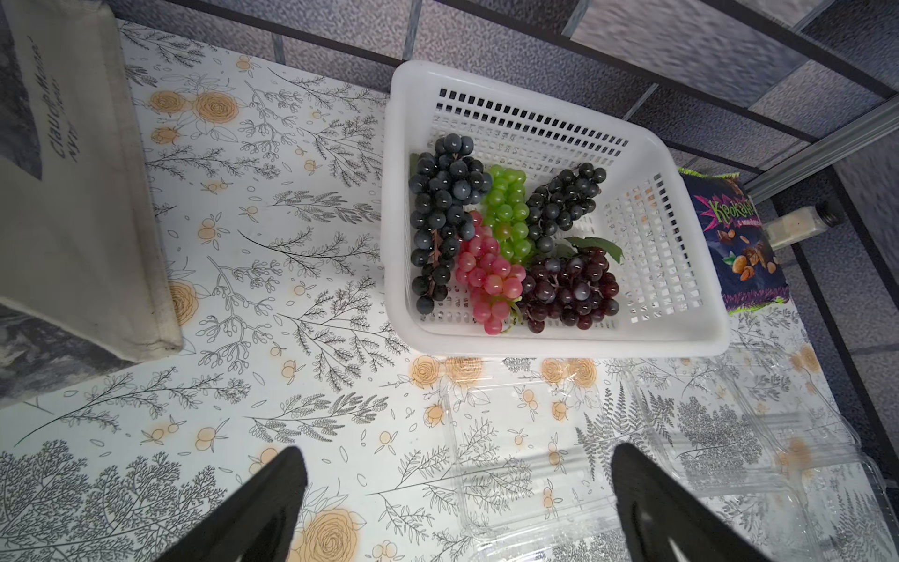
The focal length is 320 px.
Is the white basket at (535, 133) to your left, gripper-wise?
No.
Would you say the end effector should go up or down, in its camera view, to point directly at the white basket?
Up.
Work out how far the white basket is from the camera's viewpoint. Round it.
37cm.
